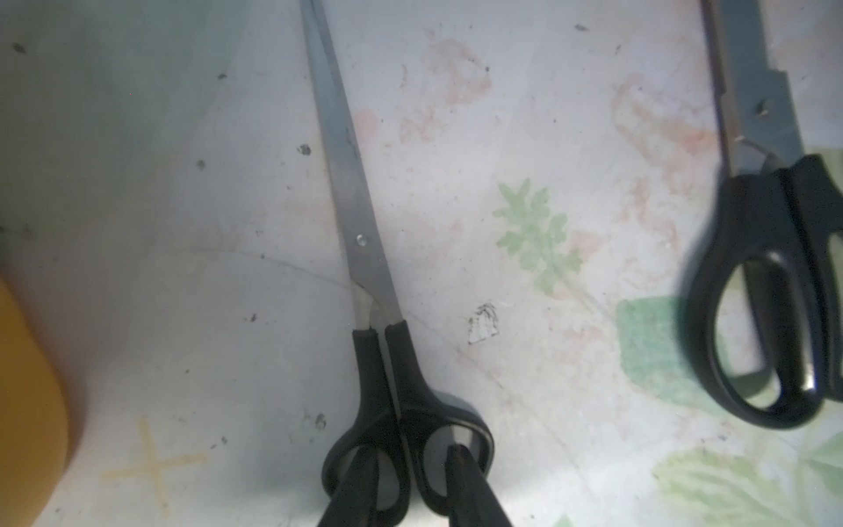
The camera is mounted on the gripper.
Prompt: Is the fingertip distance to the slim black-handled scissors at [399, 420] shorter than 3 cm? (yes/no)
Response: Yes.

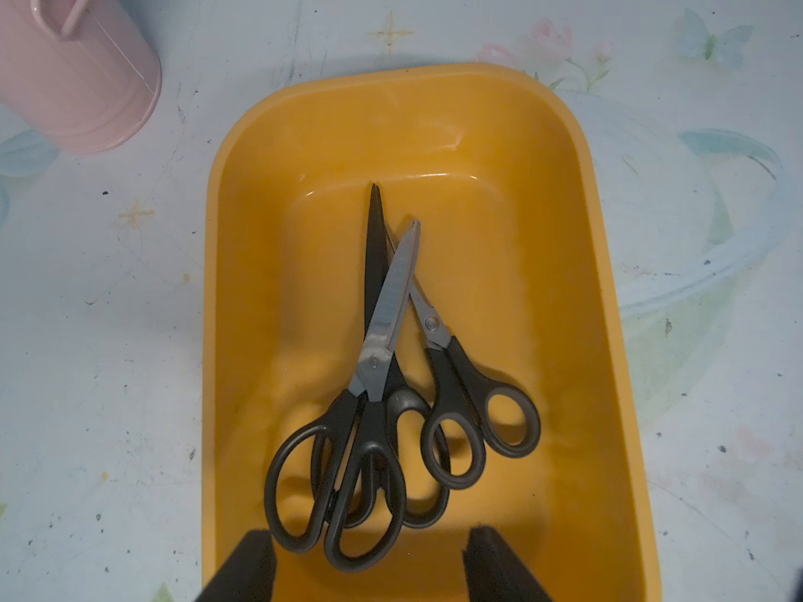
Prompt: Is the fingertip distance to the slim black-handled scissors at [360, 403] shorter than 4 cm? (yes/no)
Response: No.

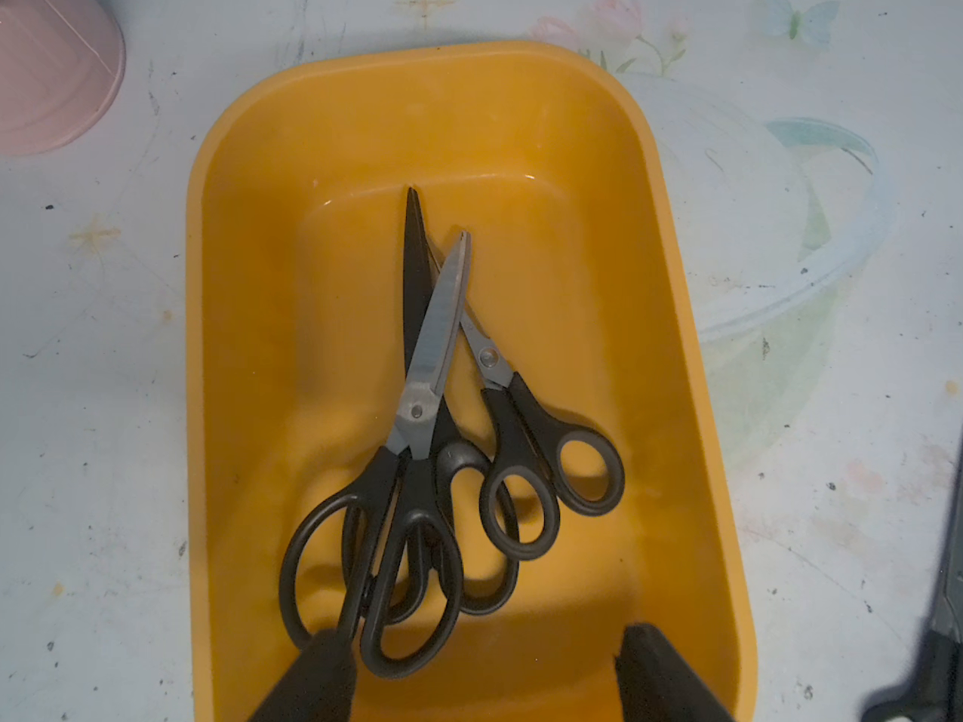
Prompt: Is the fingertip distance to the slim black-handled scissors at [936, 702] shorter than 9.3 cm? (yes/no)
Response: No.

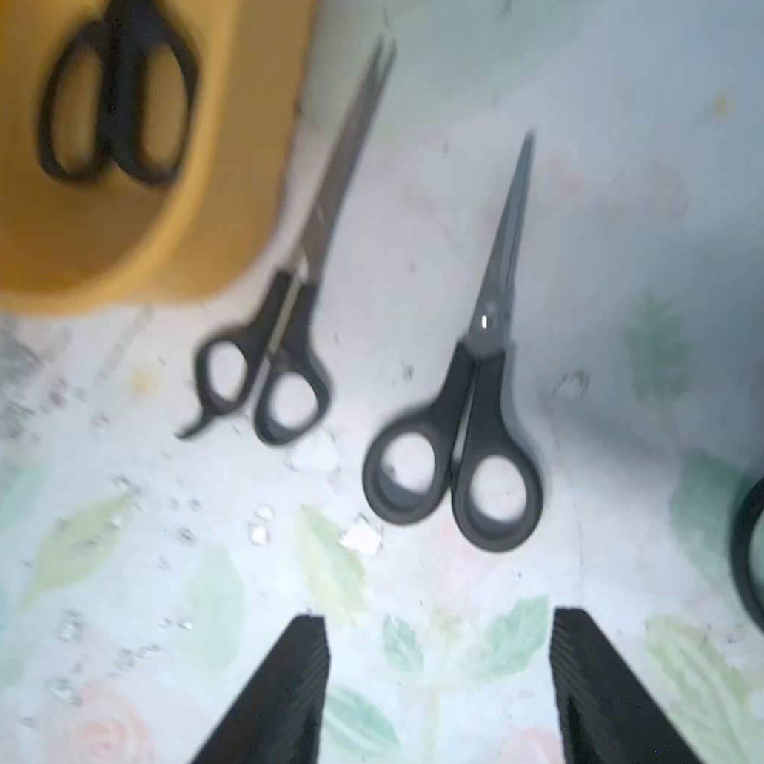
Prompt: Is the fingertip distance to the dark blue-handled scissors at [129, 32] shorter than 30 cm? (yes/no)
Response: Yes.

